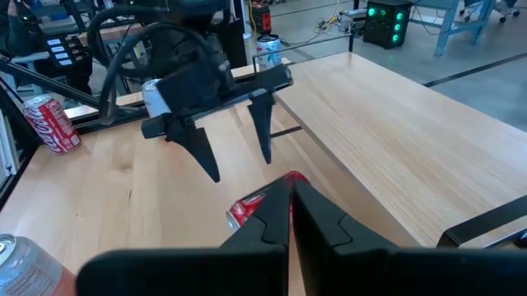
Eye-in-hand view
On which side should I place a label so it sits over the can at x=35, y=275, right or left? left
For a person standing where the camera is and facing the same way, which hand, left or right, is nearer to the canned beverage at x=44, y=113? left
Which side edge, right or left, would the canned beverage at x=44, y=113 leave the frame through if it took the shortest horizontal path out? left
